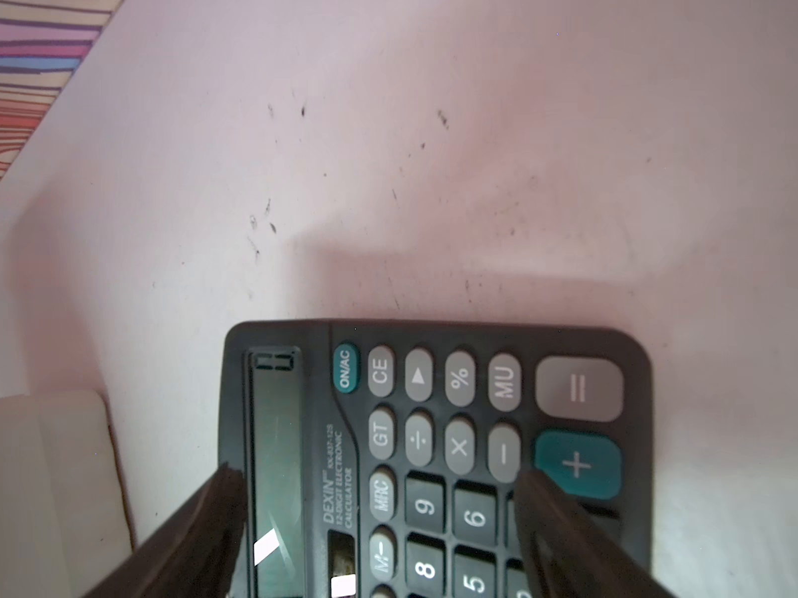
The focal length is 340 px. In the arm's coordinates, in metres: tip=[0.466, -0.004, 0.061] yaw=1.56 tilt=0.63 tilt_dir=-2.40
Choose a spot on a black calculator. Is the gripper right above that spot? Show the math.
Black calculator: at (442, 415)
Spot straight below the gripper: (412, 460)
Error right in the image ≈ 0.010 m
Error up in the image ≈ 0.015 m
Image right, in the arm's axes = (cos(yaw), sin(yaw)) = (cos(1.56), sin(1.56)) = (0.011, 1.000)
Image up, in the arm's axes = (-sin(yaw), cos(yaw)) = (-1.000, 0.011)
Move = error right · image right + error up · image up = 0.010 · (0.011, 1.000) + 0.015 · (-1.000, 0.011) = (-0.015, 0.010) m
Target = tip + move = (0.466, -0.004) + (-0.015, 0.010) = (0.451, 0.006) m
Distance to move = √((-0.015)² + 0.010²) = 0.018 m
Lined up (within 0.02 m)? 0.018 < 0.02, so yes
